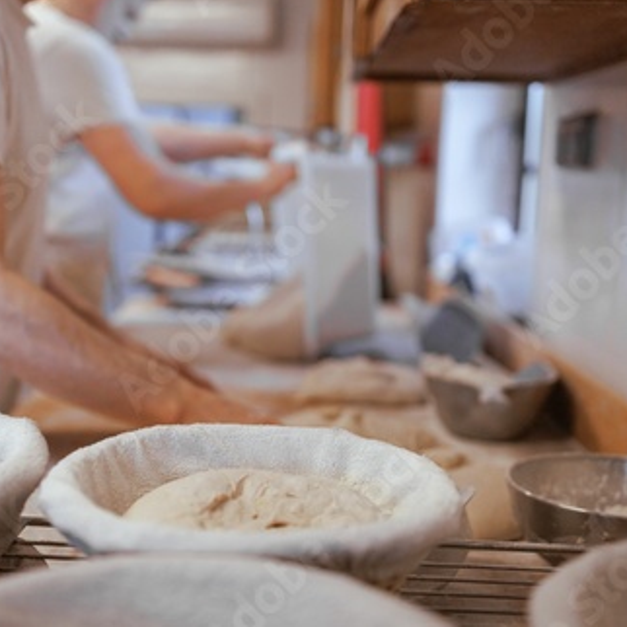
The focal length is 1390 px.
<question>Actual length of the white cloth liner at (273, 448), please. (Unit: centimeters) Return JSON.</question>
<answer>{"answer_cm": 25.0}</answer>
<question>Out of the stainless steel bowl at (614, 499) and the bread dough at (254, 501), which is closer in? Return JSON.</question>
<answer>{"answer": "bread dough"}</answer>
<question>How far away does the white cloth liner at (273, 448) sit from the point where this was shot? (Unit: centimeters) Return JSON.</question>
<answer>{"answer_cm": 89.5}</answer>
